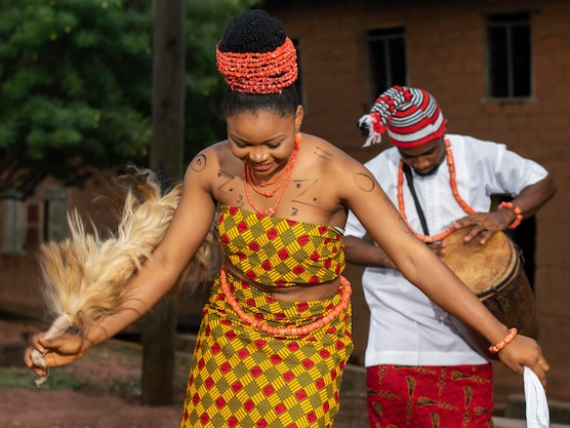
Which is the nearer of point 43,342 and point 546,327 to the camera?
point 43,342

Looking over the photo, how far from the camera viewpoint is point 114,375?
1126 cm

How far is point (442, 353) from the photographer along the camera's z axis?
4.86 m

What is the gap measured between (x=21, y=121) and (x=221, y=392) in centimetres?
911

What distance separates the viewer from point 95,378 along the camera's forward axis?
10934 millimetres

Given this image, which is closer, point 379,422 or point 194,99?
point 379,422

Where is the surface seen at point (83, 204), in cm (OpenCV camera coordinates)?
(-353, -16, 1892)

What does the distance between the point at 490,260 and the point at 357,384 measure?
6.41m

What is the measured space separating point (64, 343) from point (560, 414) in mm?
7023

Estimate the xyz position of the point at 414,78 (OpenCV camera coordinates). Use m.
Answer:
(1.62, -1.69, 13.51)

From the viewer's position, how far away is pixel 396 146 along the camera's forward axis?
493 centimetres

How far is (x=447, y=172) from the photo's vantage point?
4.92 m

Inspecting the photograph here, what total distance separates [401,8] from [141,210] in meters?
10.2

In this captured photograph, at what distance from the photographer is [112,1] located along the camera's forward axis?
11.7 meters

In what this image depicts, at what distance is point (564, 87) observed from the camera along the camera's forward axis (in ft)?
40.2

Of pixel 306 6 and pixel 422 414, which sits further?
pixel 306 6

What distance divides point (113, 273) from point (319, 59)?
11.0 meters

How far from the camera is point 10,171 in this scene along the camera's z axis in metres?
14.8

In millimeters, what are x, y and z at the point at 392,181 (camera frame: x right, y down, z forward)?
(493, -151, 4974)

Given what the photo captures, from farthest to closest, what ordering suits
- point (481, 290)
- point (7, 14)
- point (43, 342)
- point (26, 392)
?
point (7, 14) → point (26, 392) → point (481, 290) → point (43, 342)

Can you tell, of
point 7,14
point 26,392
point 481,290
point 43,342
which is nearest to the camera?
point 43,342

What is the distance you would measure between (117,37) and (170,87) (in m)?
3.72

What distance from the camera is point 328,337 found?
12.3 feet
